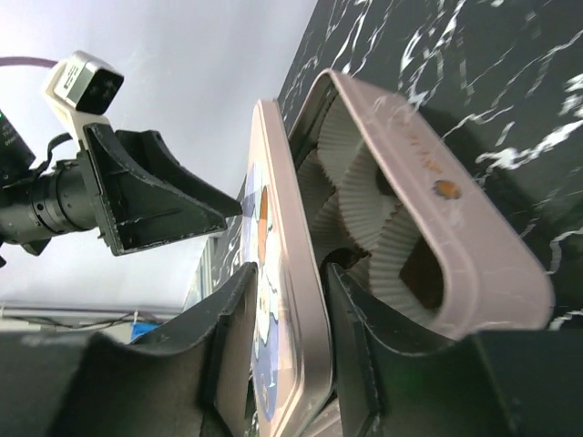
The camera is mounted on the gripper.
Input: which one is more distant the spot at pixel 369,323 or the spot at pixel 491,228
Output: That's the spot at pixel 491,228.
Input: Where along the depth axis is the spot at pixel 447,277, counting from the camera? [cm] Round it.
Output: 12 cm, roughly.
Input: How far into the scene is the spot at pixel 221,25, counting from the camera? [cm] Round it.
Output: Its depth is about 46 cm.
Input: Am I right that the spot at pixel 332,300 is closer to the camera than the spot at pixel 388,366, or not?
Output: no
